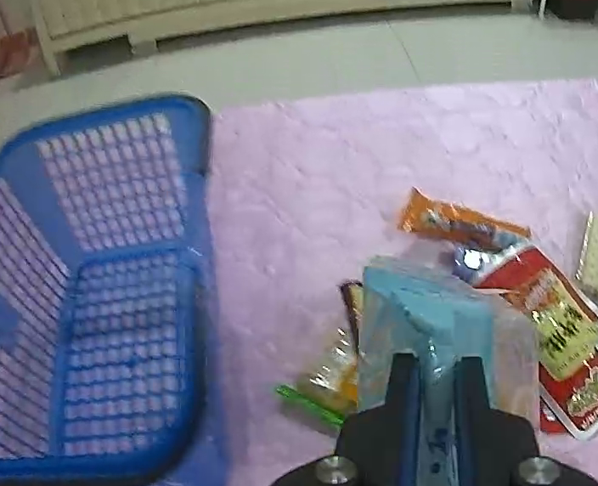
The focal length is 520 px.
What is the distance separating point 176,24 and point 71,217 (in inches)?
53.55

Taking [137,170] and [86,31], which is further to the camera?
[86,31]

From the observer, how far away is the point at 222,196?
481 millimetres

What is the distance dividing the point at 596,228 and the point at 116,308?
0.404 meters

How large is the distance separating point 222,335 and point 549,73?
1368 millimetres

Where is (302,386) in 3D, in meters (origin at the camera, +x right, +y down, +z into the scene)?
(0.000, 0.094, 0.337)

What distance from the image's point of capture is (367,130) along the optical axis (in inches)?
20.64

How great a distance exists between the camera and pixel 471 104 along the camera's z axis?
1.771ft

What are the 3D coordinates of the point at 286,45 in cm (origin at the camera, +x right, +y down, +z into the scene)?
(-5.9, -60.8, 154.8)

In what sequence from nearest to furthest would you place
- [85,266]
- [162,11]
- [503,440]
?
[503,440] → [85,266] → [162,11]

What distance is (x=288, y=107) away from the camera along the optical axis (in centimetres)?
56.4

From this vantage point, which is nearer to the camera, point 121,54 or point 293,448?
point 293,448

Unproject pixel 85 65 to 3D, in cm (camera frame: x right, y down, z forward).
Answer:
(-77.4, -58.8, 163.7)

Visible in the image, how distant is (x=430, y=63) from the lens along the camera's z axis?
1.416m

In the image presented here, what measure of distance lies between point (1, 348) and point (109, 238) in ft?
0.477

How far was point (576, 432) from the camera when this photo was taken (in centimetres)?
29.2

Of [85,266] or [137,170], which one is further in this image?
[85,266]

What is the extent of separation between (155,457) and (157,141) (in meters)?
0.248

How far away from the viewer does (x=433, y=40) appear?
4.940 ft

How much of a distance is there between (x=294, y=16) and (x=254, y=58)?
0.233 meters

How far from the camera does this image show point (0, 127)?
1473 mm

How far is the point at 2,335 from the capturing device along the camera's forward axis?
1.056ft

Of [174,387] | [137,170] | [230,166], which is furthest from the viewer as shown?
[230,166]
